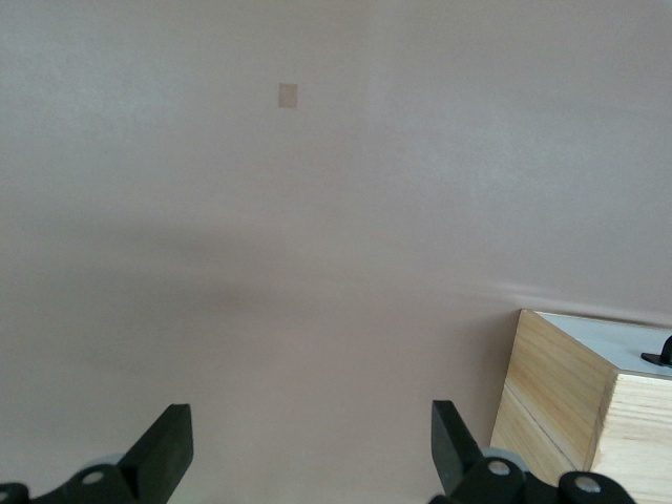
Prompt: From this vantage point, how far off is the point at [307, 185], in centimeters? A rough figure will do.
Response: 54

Prompt: How much distance lies between the point at [612, 256] and the point at [448, 163], point to point, in centimeters? A rough figure will do.
Response: 26

Prompt: Checking: how far is the point at [274, 170] from the point at [626, 132], in centimeters? A rough figure will do.
Response: 46

Prompt: Need depth of the point at [558, 369] from the camera. [centimeters] A rough figure will do.
Response: 47

Prompt: I need to know if the point at [416, 386] is closer than 24 centimetres to the camera. Yes or no?
Response: No

Prompt: Need depth of the point at [626, 132] from the camera. [centimeters] A rough figure will do.
Response: 53

